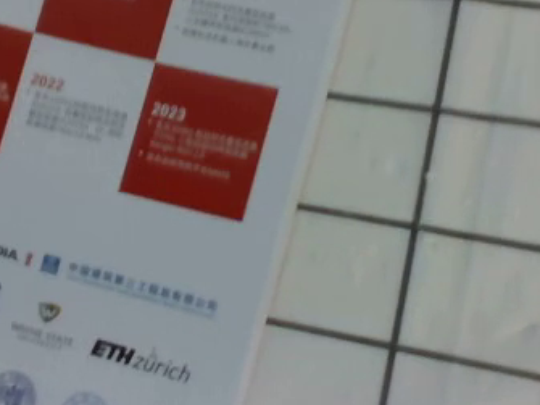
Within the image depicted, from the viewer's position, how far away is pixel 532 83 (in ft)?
1.063

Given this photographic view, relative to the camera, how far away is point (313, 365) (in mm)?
321

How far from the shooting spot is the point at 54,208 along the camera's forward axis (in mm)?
341

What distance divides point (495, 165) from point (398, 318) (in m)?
0.059

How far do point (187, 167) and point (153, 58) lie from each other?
0.042 metres

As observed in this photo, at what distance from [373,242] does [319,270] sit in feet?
0.065

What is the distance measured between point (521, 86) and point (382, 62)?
46mm

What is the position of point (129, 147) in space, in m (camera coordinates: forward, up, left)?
(0.342, 0.019, 0.049)

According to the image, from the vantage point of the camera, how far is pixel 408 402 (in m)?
0.312

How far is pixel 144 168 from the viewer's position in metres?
0.340

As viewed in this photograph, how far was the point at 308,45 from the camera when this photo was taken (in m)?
0.341

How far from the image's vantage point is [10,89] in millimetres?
354

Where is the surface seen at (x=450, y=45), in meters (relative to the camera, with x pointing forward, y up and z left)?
(0.332, 0.053, -0.061)

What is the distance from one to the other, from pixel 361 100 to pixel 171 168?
0.069m

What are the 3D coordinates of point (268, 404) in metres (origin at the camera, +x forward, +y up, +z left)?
(0.321, -0.067, 0.001)

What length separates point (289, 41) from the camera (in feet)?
1.126

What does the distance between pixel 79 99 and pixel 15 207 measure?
1.76 inches

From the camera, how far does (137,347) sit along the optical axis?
328mm
